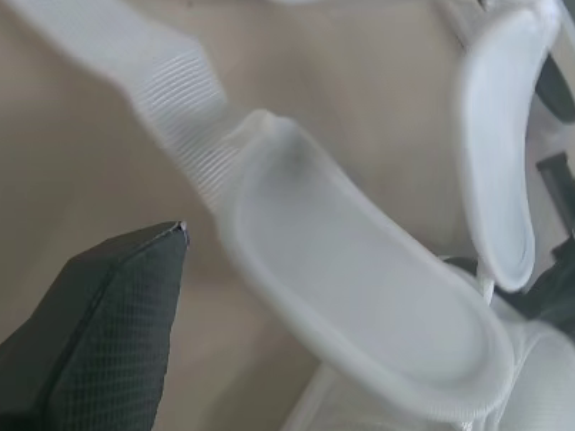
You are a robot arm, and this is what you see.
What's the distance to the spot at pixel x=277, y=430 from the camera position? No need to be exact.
Somewhere near 133 mm.
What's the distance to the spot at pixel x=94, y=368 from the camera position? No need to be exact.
Somewhere near 66 mm.
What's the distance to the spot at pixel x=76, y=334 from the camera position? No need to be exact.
Somewhere near 64 mm.
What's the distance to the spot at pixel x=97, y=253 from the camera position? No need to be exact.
Somewhere near 82 mm.
